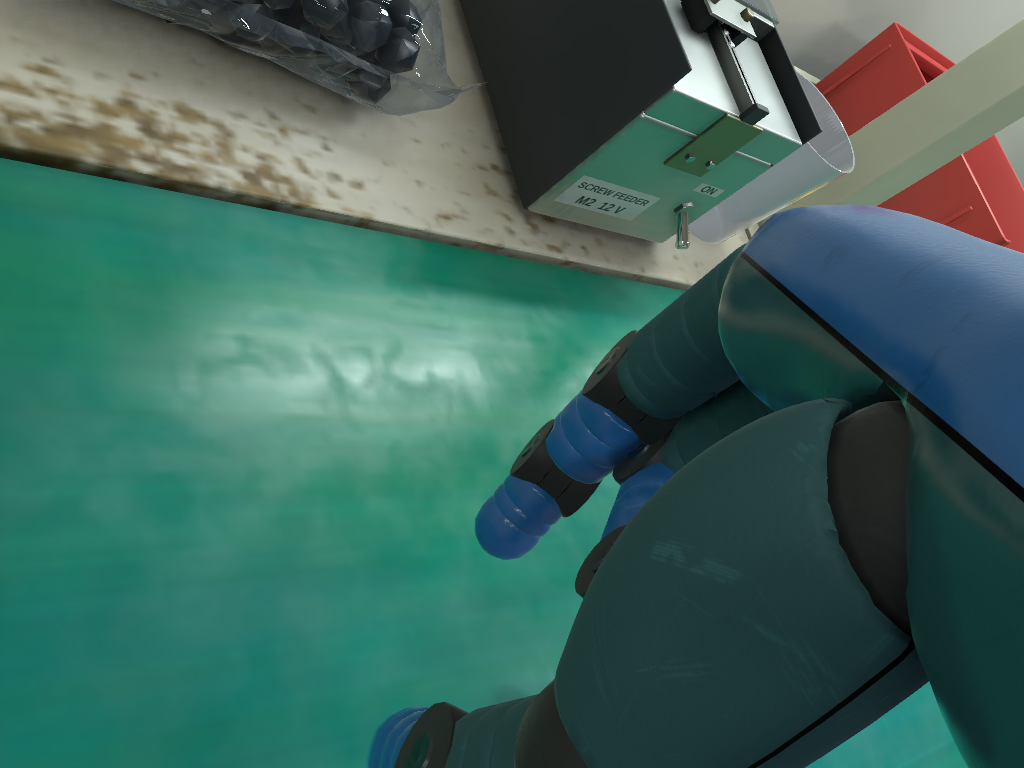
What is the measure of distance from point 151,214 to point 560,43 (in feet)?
0.847

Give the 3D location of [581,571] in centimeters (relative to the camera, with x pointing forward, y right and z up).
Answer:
(15.9, 1.2, -3.2)

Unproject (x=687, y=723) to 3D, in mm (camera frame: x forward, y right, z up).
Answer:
(89, 17, -32)

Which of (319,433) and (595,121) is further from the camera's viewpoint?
(595,121)

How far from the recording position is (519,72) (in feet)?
1.815

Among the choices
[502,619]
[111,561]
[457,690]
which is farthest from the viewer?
[502,619]

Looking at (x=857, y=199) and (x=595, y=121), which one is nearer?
(x=595, y=121)

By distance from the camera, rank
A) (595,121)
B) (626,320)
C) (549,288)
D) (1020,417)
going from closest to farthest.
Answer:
1. (1020,417)
2. (595,121)
3. (549,288)
4. (626,320)

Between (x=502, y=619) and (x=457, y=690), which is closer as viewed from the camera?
(x=457, y=690)

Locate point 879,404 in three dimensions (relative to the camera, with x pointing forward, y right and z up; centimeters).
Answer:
(8.8, 3.5, -0.2)

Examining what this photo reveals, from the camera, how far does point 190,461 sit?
0.352m

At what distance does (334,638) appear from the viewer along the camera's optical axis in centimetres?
36.0

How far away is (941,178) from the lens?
80.8 cm

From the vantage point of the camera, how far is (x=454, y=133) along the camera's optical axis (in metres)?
0.544

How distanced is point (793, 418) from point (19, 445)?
29.7 cm

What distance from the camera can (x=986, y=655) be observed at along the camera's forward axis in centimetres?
6.5

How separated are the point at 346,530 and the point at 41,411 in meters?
0.124

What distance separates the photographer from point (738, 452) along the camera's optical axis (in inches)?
3.51

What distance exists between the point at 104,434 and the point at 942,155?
1.973 feet

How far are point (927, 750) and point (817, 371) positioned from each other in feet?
1.985

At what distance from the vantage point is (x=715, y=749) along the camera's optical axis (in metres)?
0.089

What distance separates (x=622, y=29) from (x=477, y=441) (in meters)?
0.233

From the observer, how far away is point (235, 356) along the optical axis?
386 millimetres
